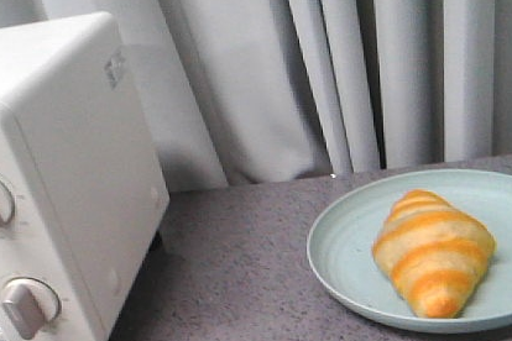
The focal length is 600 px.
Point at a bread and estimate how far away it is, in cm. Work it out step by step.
Pixel: (432, 250)
Opposite edges: (382, 227), (477, 286)
Apparent span = √((477 − 382)² + (286 − 227)²) = 112 px
Actual span ≈ 7.9 cm
Distance = focal length × actual span ÷ apparent span = 600 × 7.9 ÷ 112 = 42.3 cm
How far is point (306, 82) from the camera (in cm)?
60.4
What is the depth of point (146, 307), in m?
0.495
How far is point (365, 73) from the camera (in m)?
0.582
